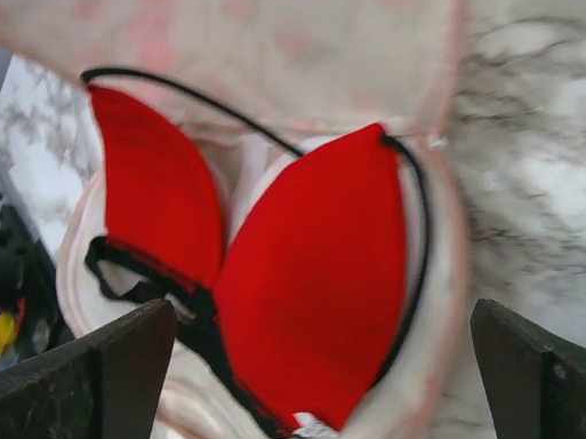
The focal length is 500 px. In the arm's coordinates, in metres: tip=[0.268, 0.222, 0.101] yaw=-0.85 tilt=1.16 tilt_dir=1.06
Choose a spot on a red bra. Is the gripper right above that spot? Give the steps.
Red bra: pixel (300, 300)
Spot straight below the gripper: (417, 313)
Error right in the picture ~ -0.044 m
Error up in the picture ~ 0.006 m
Picture right, in the arm's axes = (cos(yaw), sin(yaw)) = (cos(-0.85), sin(-0.85)) = (0.660, -0.751)
Picture up, in the arm's axes = (-sin(yaw), cos(yaw)) = (0.751, 0.660)
Move = error right * picture right + error up * picture up = -0.044 * (0.660, -0.751) + 0.006 * (0.751, 0.660) = (-0.025, 0.037) m
Goal = tip + move = (0.268, 0.222) + (-0.025, 0.037) = (0.243, 0.259) m
Length of the move = sqrt((-0.025)**2 + 0.037**2) = 0.045 m
Lined up (within 0.02 m)? 0.045 >= 0.02, so no
